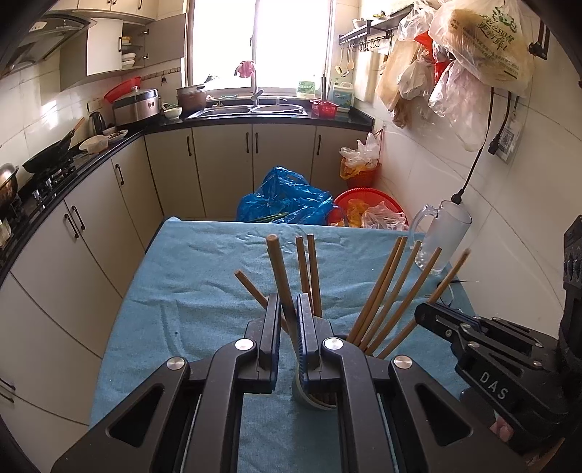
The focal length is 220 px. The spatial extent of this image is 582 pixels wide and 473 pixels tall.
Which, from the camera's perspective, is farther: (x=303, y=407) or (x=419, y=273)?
(x=419, y=273)

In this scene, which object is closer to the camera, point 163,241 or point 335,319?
point 335,319

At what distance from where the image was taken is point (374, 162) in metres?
1.060

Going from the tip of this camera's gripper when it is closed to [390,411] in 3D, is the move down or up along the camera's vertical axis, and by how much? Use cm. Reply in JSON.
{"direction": "down", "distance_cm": 2.2}

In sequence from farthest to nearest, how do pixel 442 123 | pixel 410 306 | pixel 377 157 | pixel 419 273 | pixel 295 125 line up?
pixel 295 125 → pixel 377 157 → pixel 442 123 → pixel 419 273 → pixel 410 306

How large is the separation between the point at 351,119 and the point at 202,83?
1245mm

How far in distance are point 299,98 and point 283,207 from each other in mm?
1196

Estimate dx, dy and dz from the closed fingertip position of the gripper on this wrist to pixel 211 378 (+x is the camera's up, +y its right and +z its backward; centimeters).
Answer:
(-0.9, -2.5, 7.1)

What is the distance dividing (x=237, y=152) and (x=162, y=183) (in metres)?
0.600

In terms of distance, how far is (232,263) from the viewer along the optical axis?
41.4cm

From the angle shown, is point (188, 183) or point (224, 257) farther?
point (188, 183)

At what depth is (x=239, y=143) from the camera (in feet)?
3.983

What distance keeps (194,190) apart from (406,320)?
146.3cm

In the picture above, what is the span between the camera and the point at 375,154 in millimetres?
1002

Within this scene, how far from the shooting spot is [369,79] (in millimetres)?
1014

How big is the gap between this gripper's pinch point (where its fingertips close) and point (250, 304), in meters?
0.241

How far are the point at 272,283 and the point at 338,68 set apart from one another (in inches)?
63.68

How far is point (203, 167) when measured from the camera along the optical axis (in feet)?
4.259

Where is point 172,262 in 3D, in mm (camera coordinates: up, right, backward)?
(-39, -232, -401)

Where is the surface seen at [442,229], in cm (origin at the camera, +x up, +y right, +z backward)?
(2.7, 30.6, -37.1)

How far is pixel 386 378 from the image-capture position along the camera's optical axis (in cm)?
6.3

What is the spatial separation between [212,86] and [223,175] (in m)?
0.885

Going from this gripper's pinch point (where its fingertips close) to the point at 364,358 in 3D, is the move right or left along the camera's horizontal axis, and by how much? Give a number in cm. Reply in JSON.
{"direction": "right", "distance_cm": 2.8}

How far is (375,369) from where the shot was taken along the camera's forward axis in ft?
0.223

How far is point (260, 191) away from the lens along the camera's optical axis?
33.95 inches

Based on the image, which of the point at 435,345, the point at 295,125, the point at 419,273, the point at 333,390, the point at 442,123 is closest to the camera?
the point at 333,390

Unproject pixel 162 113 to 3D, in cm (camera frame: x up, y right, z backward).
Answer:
(89.8, -88.3, -118.3)
